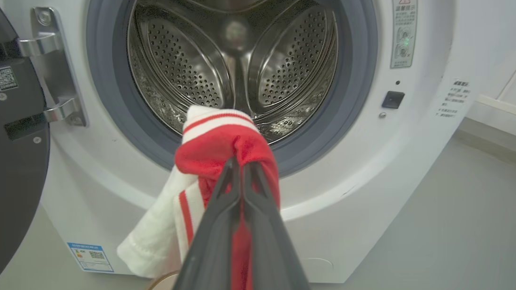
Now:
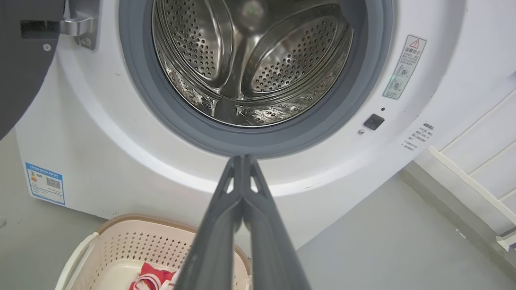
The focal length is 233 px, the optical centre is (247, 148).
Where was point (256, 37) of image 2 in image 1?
[248, 54]
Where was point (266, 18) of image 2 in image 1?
[251, 33]
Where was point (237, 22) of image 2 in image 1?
[225, 48]
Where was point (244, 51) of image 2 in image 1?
[242, 71]
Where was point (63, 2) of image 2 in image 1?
[41, 94]
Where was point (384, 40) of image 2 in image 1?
[366, 8]
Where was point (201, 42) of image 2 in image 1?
[198, 78]
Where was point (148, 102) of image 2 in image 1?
[150, 156]
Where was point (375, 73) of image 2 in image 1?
[371, 48]
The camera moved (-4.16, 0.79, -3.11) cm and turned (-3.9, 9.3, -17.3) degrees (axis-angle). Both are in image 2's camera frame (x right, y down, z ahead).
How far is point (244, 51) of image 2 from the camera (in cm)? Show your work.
Match in image 1: (242, 71)
Lens distortion: small
Without the rotation = (242, 71) rotated by (3.9, -9.3, 17.3) degrees = (230, 49)
Disparity in x = 230 − 244 = -14 px
Pixels from centre = 230 − 247 = -17 px
Depth = (focal length × move right − pixels from centre × move ahead) / disparity = (233 × (-4.16) − (-17) × (-3.11)) / (-14) = (-969.28 − 52.87) / (-14) = -1022.15 / (-14) = 73.0 cm
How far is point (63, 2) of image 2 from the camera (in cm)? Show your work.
Match in image 1: (41, 94)
Lens distortion: too large to triangulate
Depth by eye ≈ 22.7 cm
